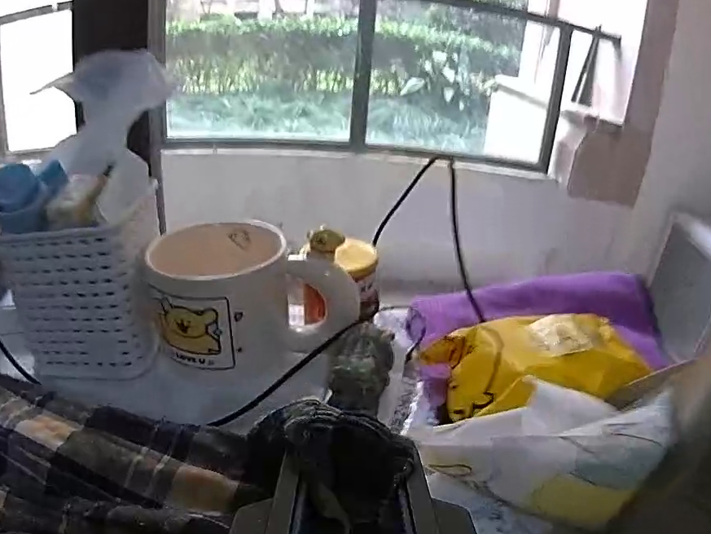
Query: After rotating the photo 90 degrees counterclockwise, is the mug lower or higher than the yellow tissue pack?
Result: lower
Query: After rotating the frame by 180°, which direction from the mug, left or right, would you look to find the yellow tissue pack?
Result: left
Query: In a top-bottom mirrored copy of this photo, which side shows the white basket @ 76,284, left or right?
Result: left
